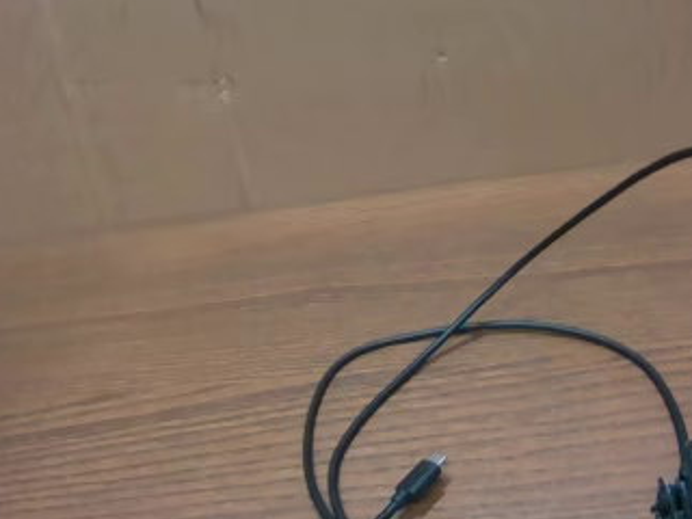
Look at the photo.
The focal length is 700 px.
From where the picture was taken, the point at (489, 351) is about 41 cm away.
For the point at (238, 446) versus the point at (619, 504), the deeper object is the point at (238, 446).
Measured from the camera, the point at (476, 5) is 56 cm away.
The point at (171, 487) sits 37 cm from the camera.
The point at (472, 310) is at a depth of 45 cm.
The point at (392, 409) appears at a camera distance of 39 cm.
